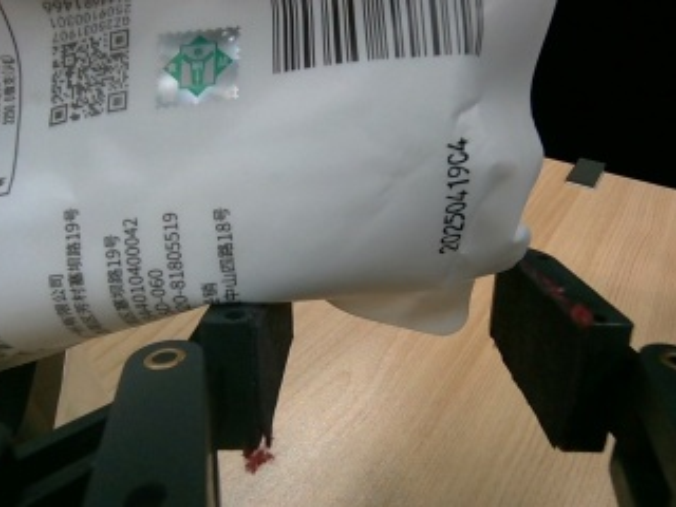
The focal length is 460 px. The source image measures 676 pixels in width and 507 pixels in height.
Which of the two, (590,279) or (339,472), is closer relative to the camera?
(339,472)

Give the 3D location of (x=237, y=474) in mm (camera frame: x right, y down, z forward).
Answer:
(-36, 79, 163)

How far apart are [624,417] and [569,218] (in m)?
0.257

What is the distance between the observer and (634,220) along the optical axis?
0.292 metres

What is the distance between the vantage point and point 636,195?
1.042ft

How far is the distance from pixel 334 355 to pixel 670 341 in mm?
158

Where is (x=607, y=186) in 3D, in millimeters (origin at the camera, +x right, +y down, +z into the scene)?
(198, -49, 328)

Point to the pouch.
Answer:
(250, 159)

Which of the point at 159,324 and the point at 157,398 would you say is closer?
the point at 157,398

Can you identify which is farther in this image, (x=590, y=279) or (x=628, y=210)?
(x=628, y=210)

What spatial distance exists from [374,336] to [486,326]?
2.16 inches

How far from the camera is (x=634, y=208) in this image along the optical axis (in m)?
0.304

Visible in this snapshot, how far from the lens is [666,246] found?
0.883ft

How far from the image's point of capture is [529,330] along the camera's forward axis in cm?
8.2

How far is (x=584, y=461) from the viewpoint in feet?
0.535

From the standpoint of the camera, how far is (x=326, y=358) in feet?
0.672

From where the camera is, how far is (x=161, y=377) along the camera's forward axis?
6.2cm

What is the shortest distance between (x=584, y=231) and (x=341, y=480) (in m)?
0.218
